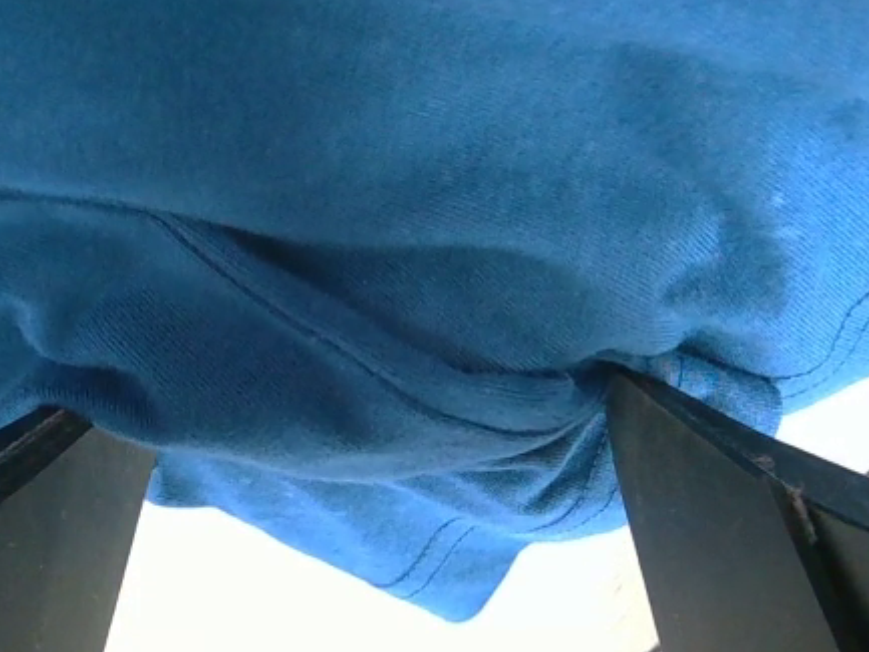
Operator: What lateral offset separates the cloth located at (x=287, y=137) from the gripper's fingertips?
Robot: Around 1.2 cm to the left.
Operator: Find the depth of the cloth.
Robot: 11.1 cm or so.
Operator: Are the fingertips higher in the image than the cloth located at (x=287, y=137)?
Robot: No.
